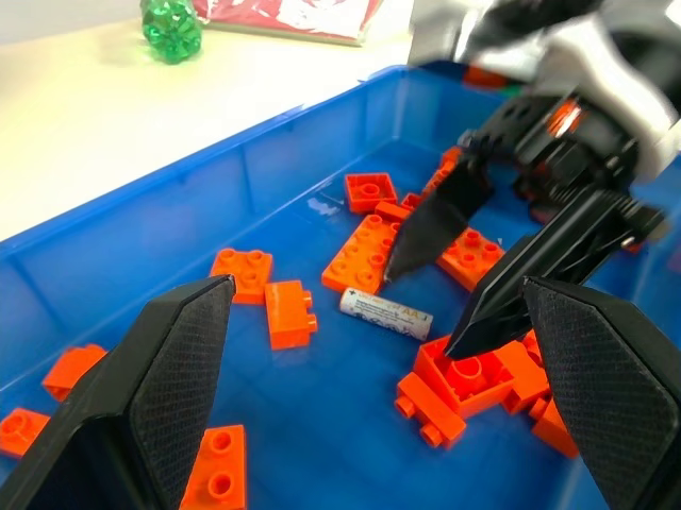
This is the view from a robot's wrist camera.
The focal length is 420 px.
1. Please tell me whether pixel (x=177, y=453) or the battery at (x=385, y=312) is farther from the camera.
the battery at (x=385, y=312)
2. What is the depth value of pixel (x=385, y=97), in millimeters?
313 mm
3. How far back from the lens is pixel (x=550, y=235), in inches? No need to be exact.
5 in
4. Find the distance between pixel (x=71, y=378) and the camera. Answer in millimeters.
168 mm
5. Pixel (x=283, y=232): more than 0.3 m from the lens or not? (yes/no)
no
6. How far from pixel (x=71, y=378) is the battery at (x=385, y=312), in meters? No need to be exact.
0.14 m
